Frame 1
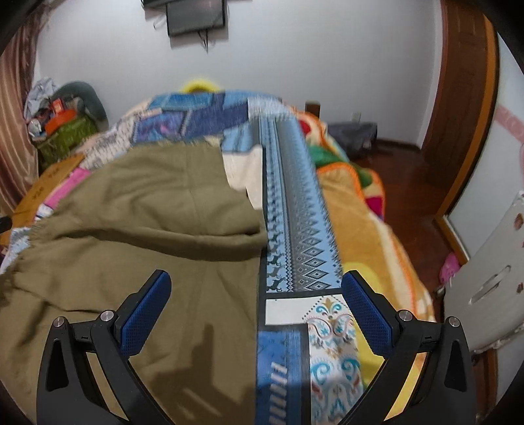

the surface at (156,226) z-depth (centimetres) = 20.3
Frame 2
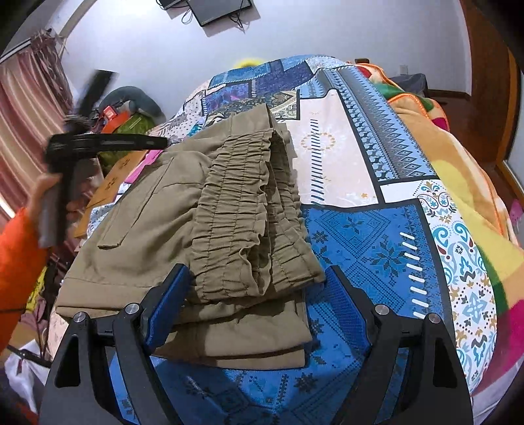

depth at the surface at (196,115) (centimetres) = 65.5
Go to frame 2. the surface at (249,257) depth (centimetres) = 11.4
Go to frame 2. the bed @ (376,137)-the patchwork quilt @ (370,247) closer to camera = patchwork quilt
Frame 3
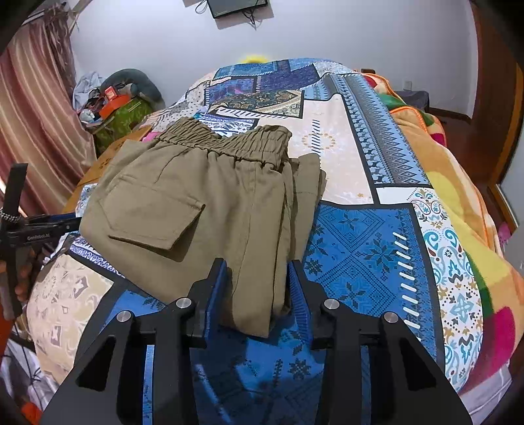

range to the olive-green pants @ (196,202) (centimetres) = 14.6
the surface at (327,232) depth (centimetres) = 16.5
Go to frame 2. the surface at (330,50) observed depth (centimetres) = 102.7
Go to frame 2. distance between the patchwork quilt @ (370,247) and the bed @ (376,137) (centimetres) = 18.3
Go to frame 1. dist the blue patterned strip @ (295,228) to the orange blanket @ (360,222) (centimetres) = 9.2
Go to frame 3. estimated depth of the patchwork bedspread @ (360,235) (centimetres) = 16.1
